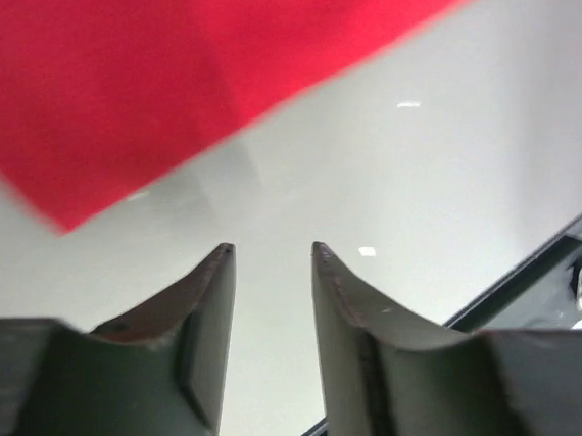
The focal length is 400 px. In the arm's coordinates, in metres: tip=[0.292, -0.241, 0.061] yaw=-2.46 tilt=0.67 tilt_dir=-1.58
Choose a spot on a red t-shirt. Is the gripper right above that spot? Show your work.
Red t-shirt: at (143, 47)
Going straight down, the gripper lands at: (226, 208)
Offset right in the picture ≈ -0.031 m
Offset up in the picture ≈ 0.073 m
Picture right, in the arm's axes = (cos(yaw), sin(yaw)) = (cos(-2.46), sin(-2.46)) = (-0.777, -0.630)
Picture up, in the arm's axes = (-sin(yaw), cos(yaw)) = (0.630, -0.777)
Move = offset right * picture right + offset up * picture up = -0.031 * (-0.777, -0.630) + 0.073 * (0.630, -0.777) = (0.070, -0.037) m
Goal = tip + move = (0.292, -0.241) + (0.070, -0.037) = (0.362, -0.278) m
Length of the move = sqrt(0.070^2 + (-0.037)^2) = 0.079 m
Lined up (within 0.02 m)? 0.079 >= 0.02, so no
